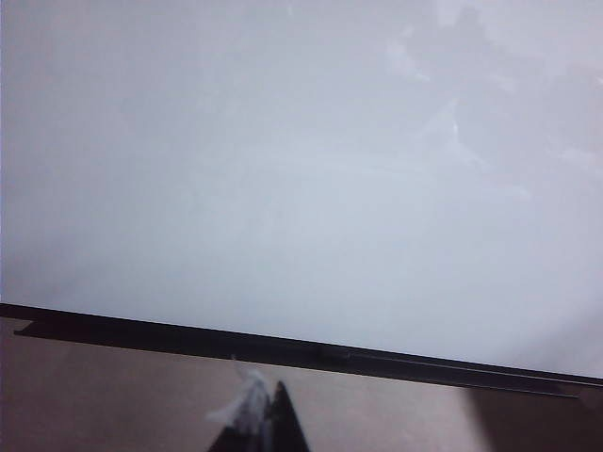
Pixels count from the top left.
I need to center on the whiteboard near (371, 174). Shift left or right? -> right
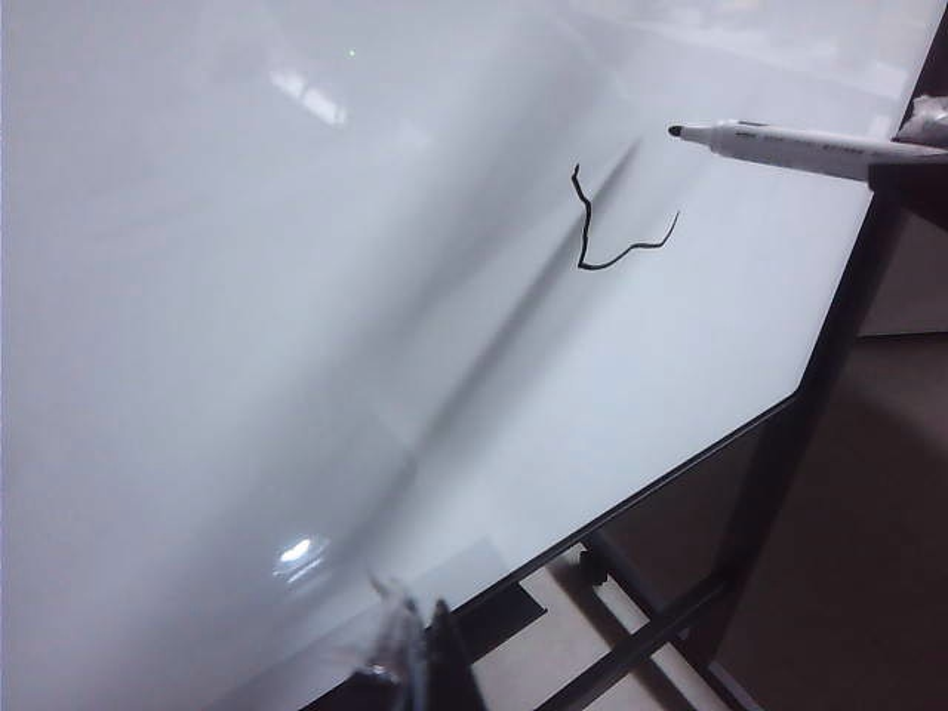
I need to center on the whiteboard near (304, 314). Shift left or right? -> left
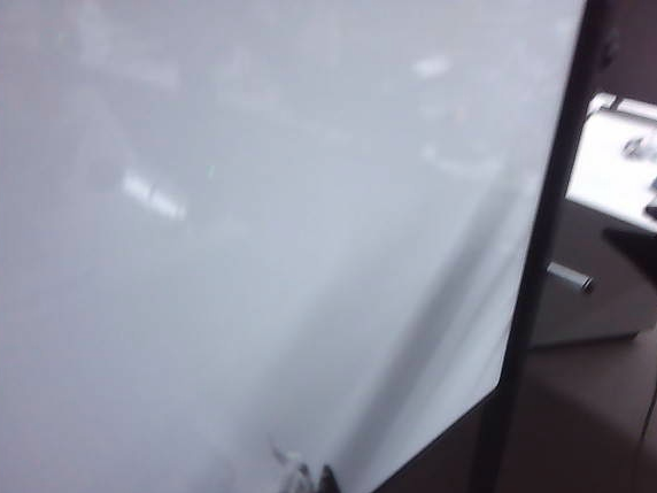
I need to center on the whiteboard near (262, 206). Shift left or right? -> left
